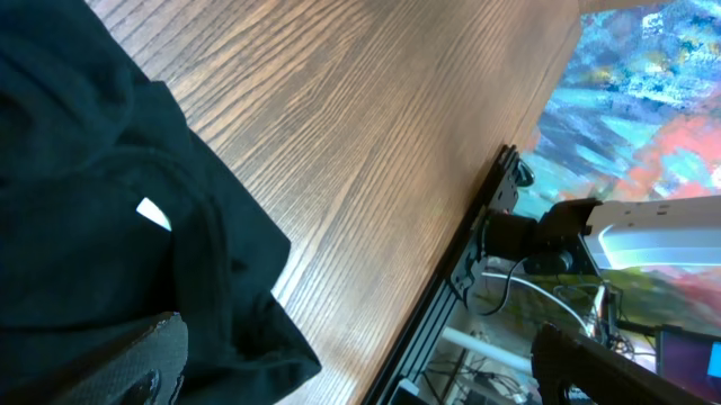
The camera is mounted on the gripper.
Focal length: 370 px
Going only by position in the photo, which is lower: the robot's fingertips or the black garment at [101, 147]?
the robot's fingertips

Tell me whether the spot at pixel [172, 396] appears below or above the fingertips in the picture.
below

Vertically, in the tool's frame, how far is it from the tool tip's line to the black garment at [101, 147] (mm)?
up by 11 mm

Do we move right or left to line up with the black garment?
left

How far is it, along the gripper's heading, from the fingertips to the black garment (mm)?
124 mm

